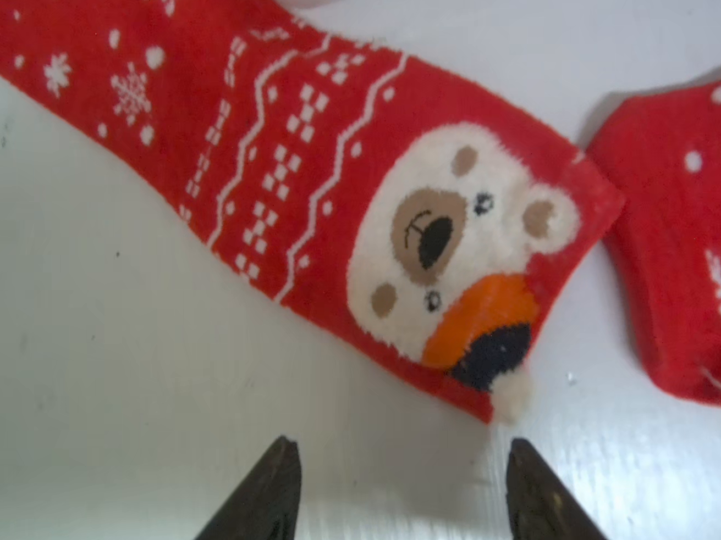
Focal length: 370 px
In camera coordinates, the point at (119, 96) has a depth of 121 millimeters.
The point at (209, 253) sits 126 millimeters from the camera.
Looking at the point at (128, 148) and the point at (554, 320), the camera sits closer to the point at (554, 320).
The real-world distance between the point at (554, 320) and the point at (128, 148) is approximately 142 millimeters.
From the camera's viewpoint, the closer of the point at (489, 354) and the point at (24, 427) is the point at (489, 354).
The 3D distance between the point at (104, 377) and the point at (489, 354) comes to 124 millimeters.
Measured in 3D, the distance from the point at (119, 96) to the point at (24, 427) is 108 millimeters.
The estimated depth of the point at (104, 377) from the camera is 134 millimeters.
